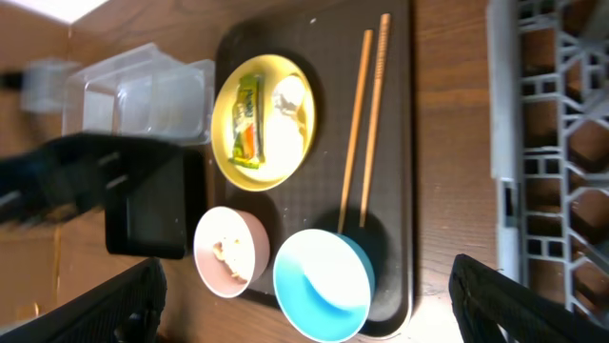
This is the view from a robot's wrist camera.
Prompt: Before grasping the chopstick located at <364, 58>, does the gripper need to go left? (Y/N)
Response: N.

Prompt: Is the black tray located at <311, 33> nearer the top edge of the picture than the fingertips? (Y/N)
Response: Y.

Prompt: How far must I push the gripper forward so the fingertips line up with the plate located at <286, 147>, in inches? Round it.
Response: Estimated 12 in.

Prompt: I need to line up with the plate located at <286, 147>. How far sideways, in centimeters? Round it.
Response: Something like 2 cm to the left.

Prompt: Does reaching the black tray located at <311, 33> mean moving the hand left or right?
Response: Easy: right.

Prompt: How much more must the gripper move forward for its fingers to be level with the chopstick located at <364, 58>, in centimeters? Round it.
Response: Still 30 cm.

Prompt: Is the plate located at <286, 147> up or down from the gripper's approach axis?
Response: You'd move down.

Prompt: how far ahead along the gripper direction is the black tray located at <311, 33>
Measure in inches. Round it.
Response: Around 14 in to go.

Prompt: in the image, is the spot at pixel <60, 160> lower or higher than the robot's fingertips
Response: In the image, the spot at pixel <60, 160> appears higher than the robot's fingertips.

